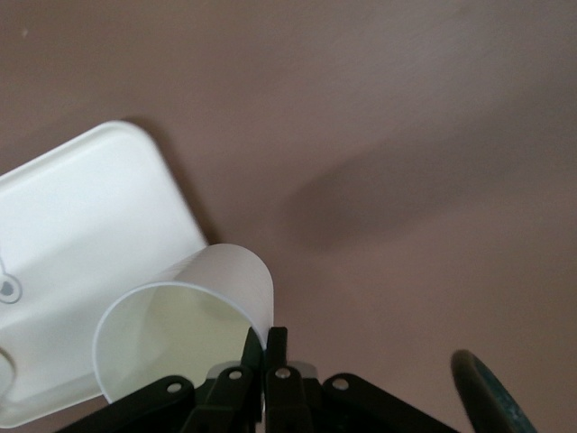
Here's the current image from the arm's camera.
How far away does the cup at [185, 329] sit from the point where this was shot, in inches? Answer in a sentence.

Along the camera's viewing axis, the cup at [185, 329] is 8.1 in out.

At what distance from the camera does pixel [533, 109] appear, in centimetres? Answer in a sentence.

From where the picture was taken, pixel [533, 109] is about 26.3 cm away.

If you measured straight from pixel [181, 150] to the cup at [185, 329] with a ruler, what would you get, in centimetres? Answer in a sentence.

The real-world distance between pixel [181, 150] and the cup at [185, 329] is approximately 14.9 cm.

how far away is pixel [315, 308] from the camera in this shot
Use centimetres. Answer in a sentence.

The camera sees pixel [315, 308] at a depth of 31.6 cm.

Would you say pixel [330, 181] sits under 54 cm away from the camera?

yes

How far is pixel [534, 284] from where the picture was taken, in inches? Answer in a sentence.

The camera sees pixel [534, 284] at a depth of 11.7 in.

